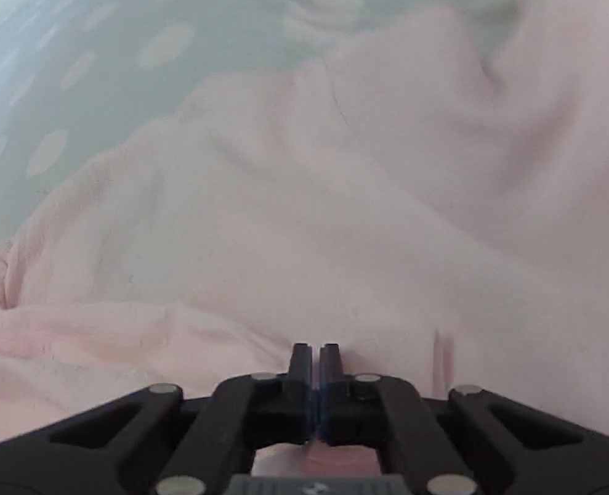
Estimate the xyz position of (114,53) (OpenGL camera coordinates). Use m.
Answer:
(-0.223, 0.224, -0.474)

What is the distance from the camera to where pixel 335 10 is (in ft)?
1.05

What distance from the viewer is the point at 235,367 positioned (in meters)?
0.19

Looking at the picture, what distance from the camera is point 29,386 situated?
234mm

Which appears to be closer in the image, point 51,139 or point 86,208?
point 86,208

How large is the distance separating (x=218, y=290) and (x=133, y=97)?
0.24 m

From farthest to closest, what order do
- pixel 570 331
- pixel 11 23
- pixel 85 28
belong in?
pixel 11 23, pixel 85 28, pixel 570 331

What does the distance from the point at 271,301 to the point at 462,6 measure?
22.8 cm

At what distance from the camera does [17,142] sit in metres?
0.50

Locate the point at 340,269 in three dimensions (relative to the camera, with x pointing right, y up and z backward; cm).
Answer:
(1.7, -1.0, -21.5)

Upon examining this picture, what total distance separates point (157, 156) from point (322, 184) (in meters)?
0.15

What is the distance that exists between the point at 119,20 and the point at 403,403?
0.61m

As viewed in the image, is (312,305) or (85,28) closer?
(312,305)

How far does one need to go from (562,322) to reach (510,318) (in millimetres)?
19

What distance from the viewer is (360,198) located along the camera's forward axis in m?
0.23

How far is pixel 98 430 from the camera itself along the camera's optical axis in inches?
2.93

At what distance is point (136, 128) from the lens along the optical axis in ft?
1.20

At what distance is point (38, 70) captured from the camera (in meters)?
0.61

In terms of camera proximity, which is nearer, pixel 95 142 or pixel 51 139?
pixel 95 142

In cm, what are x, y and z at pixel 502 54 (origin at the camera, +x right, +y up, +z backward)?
(11.1, 10.9, -22.8)

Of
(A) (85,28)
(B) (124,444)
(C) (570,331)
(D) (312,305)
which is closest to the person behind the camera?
(B) (124,444)

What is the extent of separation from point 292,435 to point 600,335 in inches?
4.49

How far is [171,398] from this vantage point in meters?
0.09
